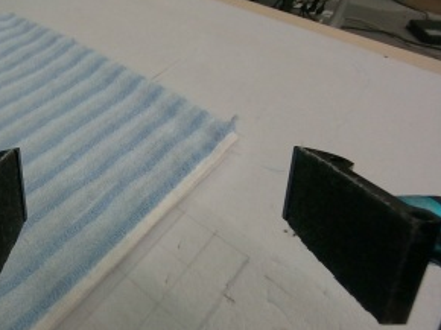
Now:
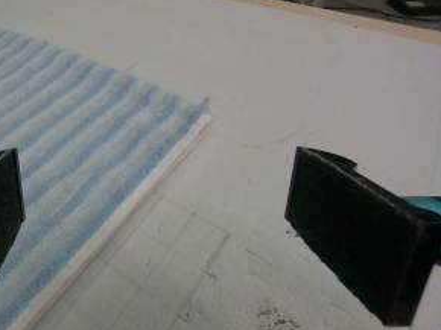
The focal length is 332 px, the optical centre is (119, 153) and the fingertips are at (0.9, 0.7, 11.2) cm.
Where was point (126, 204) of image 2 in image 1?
[150, 217]
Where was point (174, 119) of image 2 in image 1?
[201, 135]
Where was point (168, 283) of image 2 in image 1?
[185, 302]
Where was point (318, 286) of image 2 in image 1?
[336, 322]
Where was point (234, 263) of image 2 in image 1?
[253, 289]
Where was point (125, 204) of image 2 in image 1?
[148, 217]
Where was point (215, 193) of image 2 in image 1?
[237, 215]
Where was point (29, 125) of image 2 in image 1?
[54, 125]
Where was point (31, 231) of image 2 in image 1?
[52, 236]
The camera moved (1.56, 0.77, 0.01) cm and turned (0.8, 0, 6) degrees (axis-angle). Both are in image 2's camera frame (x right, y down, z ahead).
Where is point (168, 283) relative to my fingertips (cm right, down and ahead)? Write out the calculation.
Same point in image 1: (185, 302)
Lens distortion: small
Corrected for the turn = (185, 302) rotated by (-0.8, 0, -6) degrees = (201, 300)
Disparity in x = 201 - 168 = 33 px
Pixels from centre = 201 - 119 = 82 px
Depth = (focal length * move right - pixels from centre * move ahead) / disparity = (332 * 1.56 - 82 * 0.01) / 33 = (517.92 - 0.82) / 33 = 517.1 / 33 = 15.7 cm
Right of the camera = (x - centre x) * depth / focal length = (168 - 119) * 15.7 / 332 = 2.3 cm
Down from the camera = (y - centre y) * depth / focal length = (283 - 153) * 15.7 / 332 = 6.1 cm
Offset = (right, down, depth) - fingertips = (2.3, 6.1, 15.7) - (0.9, 0.7, 11.2) = (1.4, 5.4, 4.5) cm
Between the fingers? no
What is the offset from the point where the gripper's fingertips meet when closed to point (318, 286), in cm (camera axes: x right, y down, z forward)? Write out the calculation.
Same point in image 1: (336, 322)
Lens distortion: small
Corrected for the turn = (336, 322) rotated by (-0.8, 0, -6) degrees = (354, 304)
Disparity in x = 354 - 318 = 36 px
Pixels from centre = 354 - 119 = 235 px
Depth = (focal length * move right - pixels from centre * move ahead) / disparity = (332 * 1.56 - 235 * 0.01) / 36 = (517.92 - 2.35) / 36 = 515.57 / 36 = 14.3 cm
Right of the camera = (x - centre x) * depth / focal length = (318 - 119) * 14.3 / 332 = 8.6 cm
Down from the camera = (y - centre y) * depth / focal length = (286 - 153) * 14.3 / 332 = 5.7 cm
Offset = (right, down, depth) - fingertips = (8.6, 5.7, 14.3) - (0.9, 0.7, 11.2) = (7.7, 5.0, 3.1) cm
Between the fingers? no
